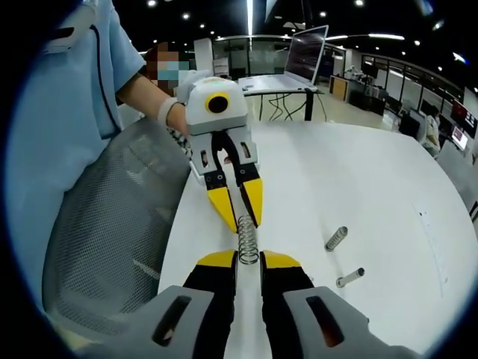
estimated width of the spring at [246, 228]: 0.6 in.
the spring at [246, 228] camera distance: 5.6 in.
